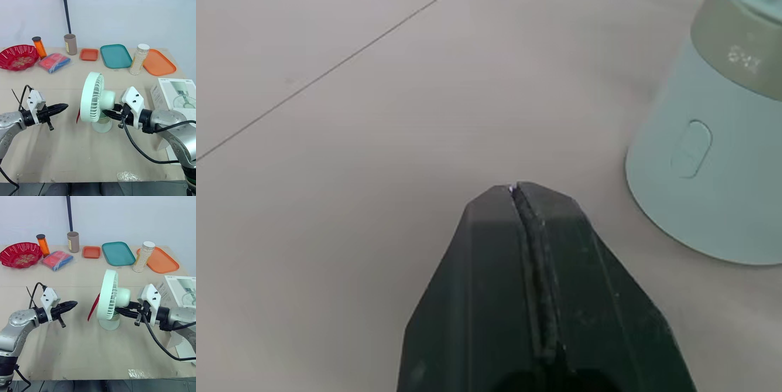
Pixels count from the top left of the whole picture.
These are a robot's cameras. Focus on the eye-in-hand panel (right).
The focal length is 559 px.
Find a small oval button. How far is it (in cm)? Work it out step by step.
Pixel: (688, 147)
Edges: (678, 176), (704, 124)
Size in pixels = sqrt((704 - 678)**2 + (176 - 124)**2) = 58 px
Real size ~ 2.0 cm
Distance from the camera = focal length * real size / size in pixels = 559 * 2.0 / 58 = 19.3 cm
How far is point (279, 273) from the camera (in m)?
0.184
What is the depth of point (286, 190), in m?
0.212
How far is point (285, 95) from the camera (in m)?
0.256
